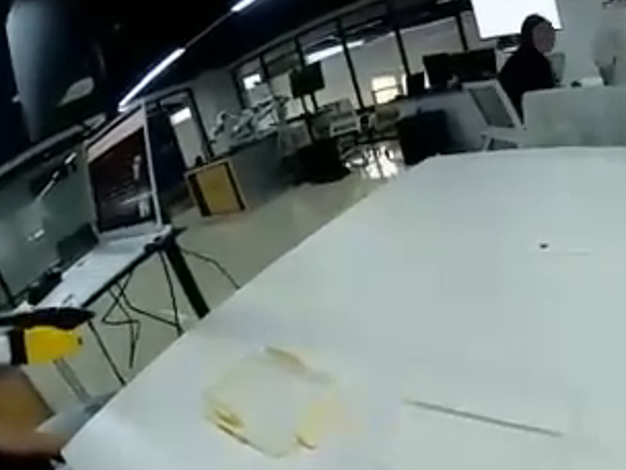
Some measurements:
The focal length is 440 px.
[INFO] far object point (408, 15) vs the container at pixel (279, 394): point (408, 15)
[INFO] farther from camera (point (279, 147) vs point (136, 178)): point (279, 147)
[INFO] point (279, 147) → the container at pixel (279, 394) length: 4.92m
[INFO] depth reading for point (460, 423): 0.32m
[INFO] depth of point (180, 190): 5.60m
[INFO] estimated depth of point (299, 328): 0.56m
